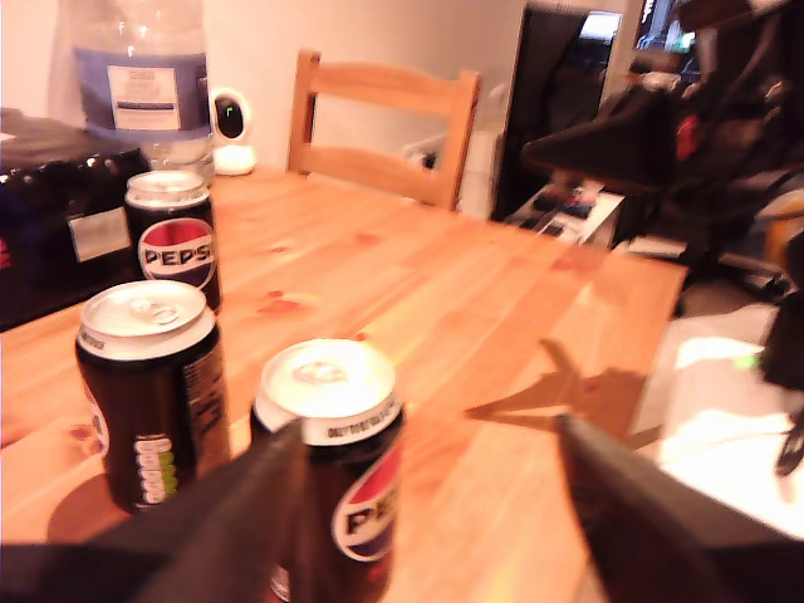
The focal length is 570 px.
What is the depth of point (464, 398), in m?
0.42
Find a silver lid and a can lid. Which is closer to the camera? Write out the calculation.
Silver lid: pixel (171, 187), depth ≈ 44.0 cm
Can lid: pixel (333, 383), depth ≈ 23.3 cm
Depths: 23.3 < 44.0
Answer: can lid
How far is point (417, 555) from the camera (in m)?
0.30
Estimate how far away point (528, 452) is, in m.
0.38
